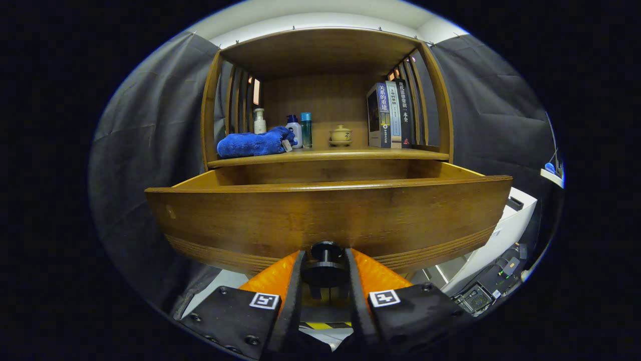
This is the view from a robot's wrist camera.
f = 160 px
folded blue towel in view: 1.
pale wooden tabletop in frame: 0.
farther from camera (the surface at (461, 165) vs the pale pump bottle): The surface at (461, 165).
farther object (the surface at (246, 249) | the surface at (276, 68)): The surface at (276, 68).
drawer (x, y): (328, 213)
